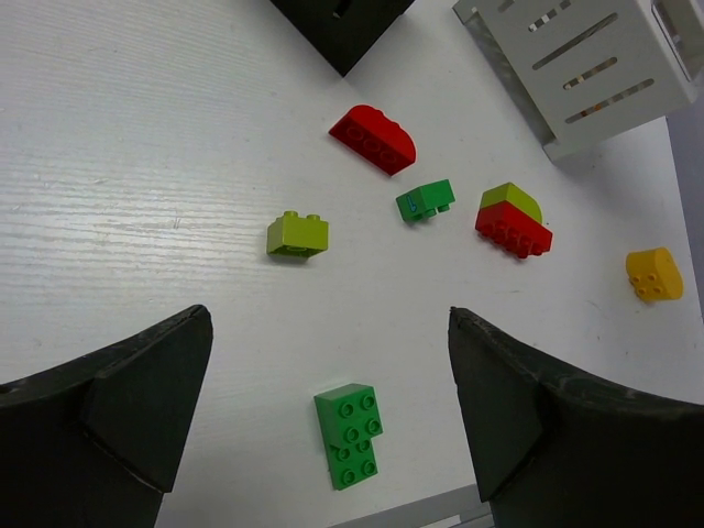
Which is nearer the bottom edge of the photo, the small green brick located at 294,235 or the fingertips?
the fingertips

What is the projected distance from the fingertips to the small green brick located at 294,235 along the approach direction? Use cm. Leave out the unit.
10.7

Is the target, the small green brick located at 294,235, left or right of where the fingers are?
left

